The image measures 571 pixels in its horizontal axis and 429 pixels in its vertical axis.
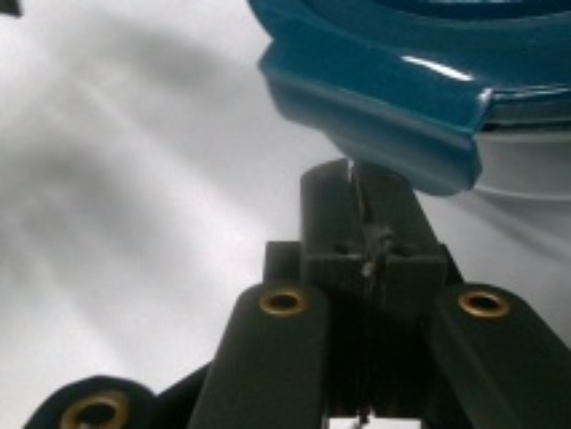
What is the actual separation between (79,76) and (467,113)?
0.25 meters

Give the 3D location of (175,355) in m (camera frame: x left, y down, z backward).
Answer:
(0.036, 0.046, -0.194)

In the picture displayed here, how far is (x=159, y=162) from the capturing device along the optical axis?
24.2cm

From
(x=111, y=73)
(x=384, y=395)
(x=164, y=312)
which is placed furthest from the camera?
(x=111, y=73)

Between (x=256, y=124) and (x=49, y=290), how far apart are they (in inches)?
4.14

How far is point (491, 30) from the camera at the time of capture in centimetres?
11.0

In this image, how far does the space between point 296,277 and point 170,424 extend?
0.03 m

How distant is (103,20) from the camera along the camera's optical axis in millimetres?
318

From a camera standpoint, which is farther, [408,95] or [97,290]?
[97,290]

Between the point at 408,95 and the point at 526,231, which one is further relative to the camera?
the point at 526,231

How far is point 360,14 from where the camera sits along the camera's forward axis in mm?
127

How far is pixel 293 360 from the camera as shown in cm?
6.2

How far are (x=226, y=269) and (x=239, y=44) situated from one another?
0.361ft

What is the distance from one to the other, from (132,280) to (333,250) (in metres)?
0.15

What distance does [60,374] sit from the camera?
0.21 meters

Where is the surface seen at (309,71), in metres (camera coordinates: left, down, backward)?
(-0.005, -0.030, -0.120)

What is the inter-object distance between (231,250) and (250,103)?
66 mm

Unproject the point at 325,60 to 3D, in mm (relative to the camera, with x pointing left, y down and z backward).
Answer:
(-9, -33, -123)

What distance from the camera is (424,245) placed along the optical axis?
7.9 cm

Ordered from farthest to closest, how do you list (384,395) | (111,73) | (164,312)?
(111,73) > (164,312) > (384,395)

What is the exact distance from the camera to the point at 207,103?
0.809 feet

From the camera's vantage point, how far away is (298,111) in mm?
117
